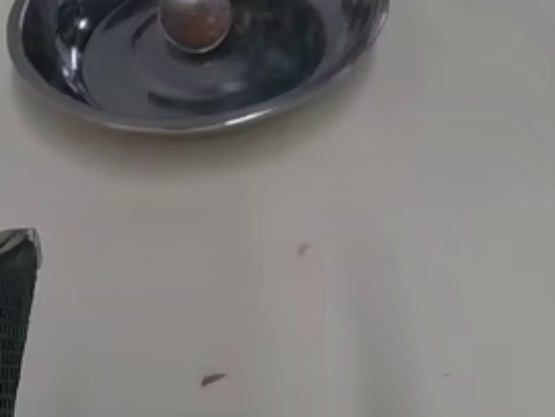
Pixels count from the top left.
Estimate how far from the lens the point at (11, 38) is. -> approx. 0.287m
How far back from the lens is the point at (44, 74)? -> approx. 0.280m
please estimate depth for the point at (479, 146) -> approx. 0.268m
What distance separates the point at (375, 284) from the camera? -> approx. 0.237m
what depth is the point at (165, 138) at -> approx. 0.283m
